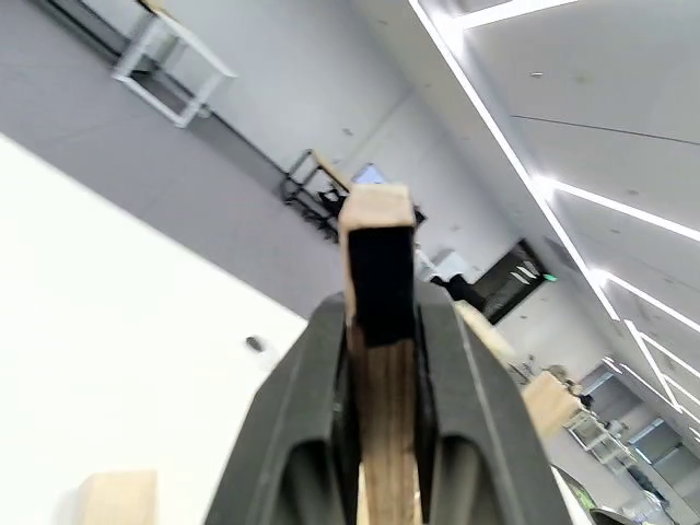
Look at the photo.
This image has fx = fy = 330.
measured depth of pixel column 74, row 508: 20.1 cm
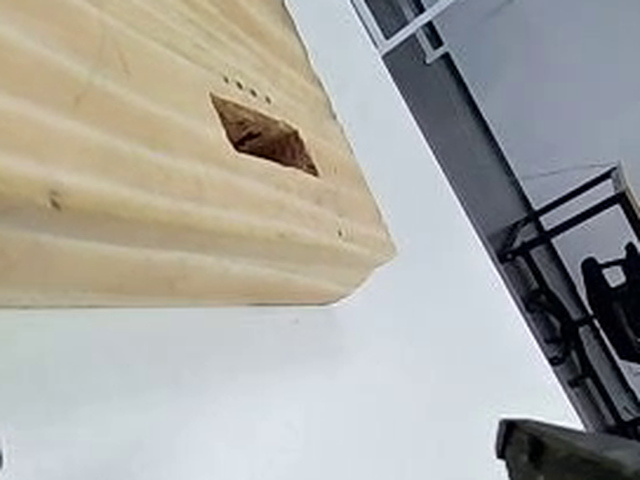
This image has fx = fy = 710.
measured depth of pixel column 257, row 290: 16.5 cm
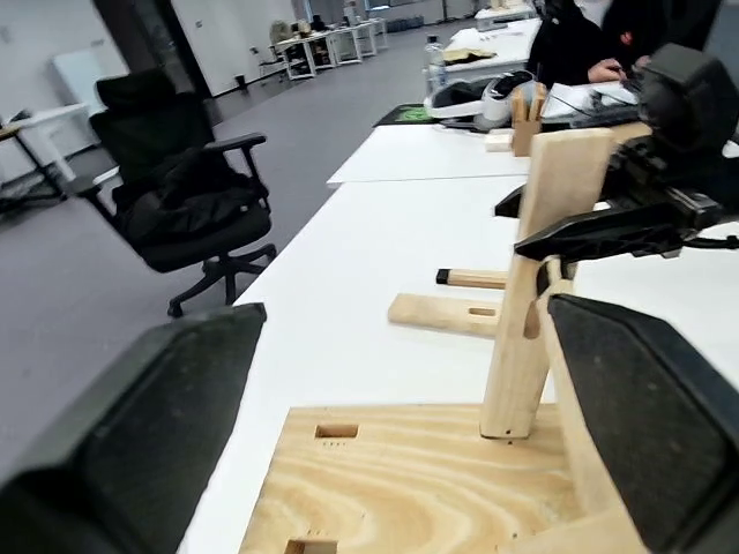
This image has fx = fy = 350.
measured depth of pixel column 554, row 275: 20.2 cm
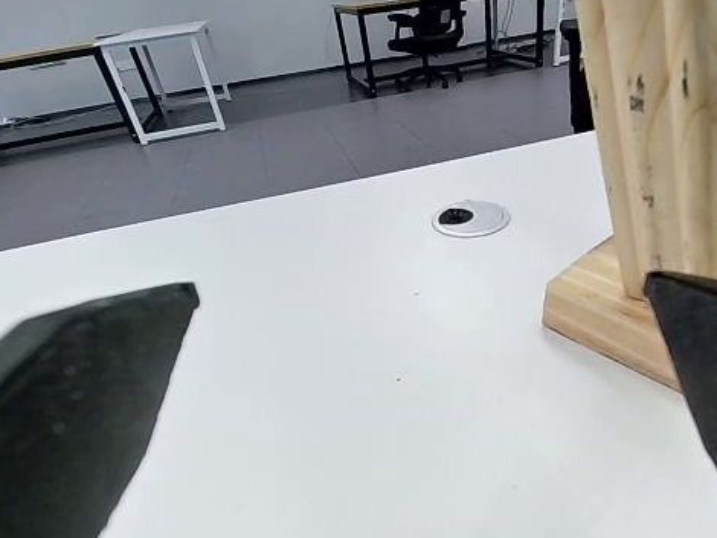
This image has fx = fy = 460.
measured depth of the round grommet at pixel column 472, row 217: 40.5 cm
